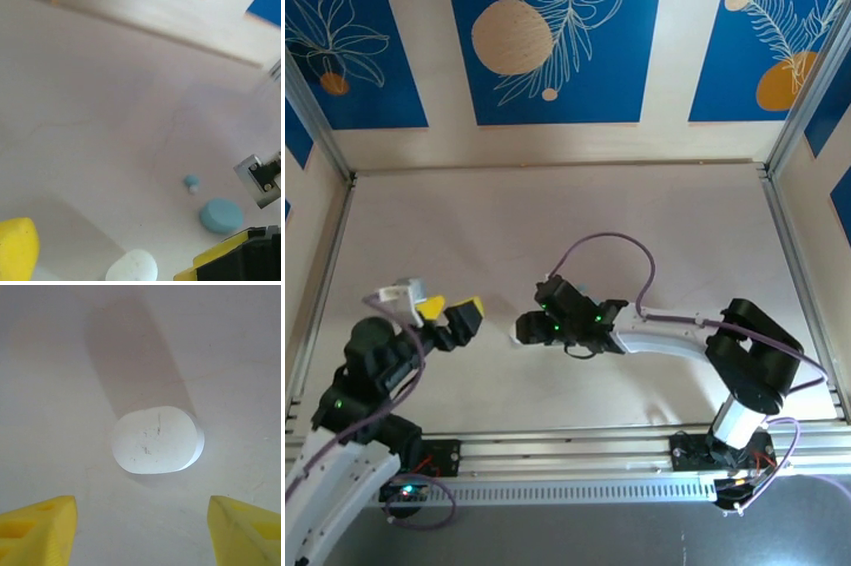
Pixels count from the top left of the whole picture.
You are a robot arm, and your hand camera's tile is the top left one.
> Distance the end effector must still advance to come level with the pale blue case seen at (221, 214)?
About 23.6 centimetres, forward only.
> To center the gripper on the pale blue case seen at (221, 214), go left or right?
For the pale blue case seen at (221, 214), it's right.
